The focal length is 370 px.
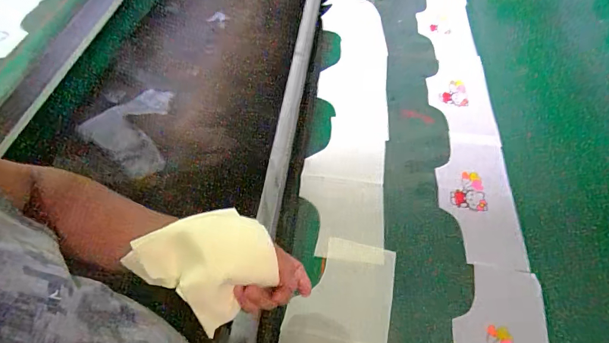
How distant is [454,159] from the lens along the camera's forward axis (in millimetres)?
733

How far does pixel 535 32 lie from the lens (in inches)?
47.66

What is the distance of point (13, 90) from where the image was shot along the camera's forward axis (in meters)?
1.180

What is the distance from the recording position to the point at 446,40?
1028 mm

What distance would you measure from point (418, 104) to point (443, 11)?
43.7cm

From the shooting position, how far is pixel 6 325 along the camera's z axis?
230 millimetres

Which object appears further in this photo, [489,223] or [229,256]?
[489,223]

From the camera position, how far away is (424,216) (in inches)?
26.38

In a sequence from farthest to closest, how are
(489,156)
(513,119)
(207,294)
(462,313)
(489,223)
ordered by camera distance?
1. (513,119)
2. (489,156)
3. (489,223)
4. (462,313)
5. (207,294)

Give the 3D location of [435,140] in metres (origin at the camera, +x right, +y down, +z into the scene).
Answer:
(0.263, -0.061, 0.744)

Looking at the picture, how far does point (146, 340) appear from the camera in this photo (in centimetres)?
35.4

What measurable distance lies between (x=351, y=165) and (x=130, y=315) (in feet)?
1.461

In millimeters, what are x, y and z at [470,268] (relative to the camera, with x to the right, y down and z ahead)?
(268, 157, 601)

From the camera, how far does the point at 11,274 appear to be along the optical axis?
248mm

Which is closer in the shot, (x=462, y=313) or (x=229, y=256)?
(x=229, y=256)

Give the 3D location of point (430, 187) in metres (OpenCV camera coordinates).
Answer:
(0.237, 0.030, 0.702)

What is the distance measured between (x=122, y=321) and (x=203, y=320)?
0.356 feet

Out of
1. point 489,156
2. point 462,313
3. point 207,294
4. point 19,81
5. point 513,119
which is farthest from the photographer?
point 513,119

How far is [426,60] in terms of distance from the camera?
3.029ft

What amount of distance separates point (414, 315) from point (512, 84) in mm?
1187

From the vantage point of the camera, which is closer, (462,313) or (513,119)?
(462,313)

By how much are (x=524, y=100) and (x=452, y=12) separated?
54.8cm

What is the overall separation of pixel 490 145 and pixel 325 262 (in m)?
0.426
